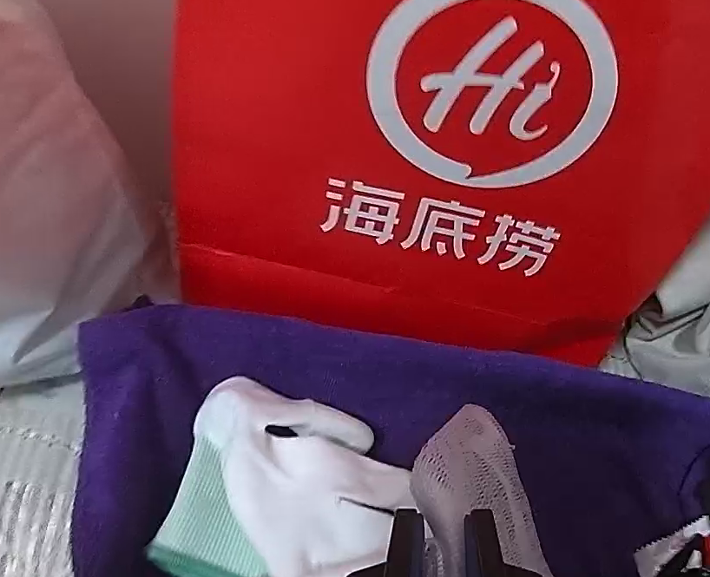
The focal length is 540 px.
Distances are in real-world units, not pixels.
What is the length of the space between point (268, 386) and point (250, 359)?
0.014 meters

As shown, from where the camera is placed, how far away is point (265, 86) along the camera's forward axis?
180 mm

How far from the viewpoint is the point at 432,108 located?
7.03 inches

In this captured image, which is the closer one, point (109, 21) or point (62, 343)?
point (62, 343)

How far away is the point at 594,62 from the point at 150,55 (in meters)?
0.228

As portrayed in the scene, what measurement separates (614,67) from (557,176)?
5.0 cm

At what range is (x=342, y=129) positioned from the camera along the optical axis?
0.619 feet

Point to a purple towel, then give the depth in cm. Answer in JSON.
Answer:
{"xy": [588, 448], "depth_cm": 25.2}

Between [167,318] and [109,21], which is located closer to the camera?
[167,318]

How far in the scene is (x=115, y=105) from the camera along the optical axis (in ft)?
0.920

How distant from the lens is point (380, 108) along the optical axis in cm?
18.1

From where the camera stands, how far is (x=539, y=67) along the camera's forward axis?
0.533 ft

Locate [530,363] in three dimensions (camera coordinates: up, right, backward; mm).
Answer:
(-35, 84, -245)

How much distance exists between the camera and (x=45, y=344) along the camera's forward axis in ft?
0.677

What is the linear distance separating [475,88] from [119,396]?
0.569 ft

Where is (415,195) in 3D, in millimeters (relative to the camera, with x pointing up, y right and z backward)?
(36, 23, -205)

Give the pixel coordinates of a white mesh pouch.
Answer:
(471, 474)

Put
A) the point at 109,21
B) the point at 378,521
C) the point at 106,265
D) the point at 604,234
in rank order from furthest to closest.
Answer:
the point at 109,21
the point at 106,265
the point at 604,234
the point at 378,521

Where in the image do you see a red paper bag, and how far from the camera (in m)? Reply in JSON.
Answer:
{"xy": [476, 92], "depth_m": 0.173}

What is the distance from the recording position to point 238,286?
250 mm
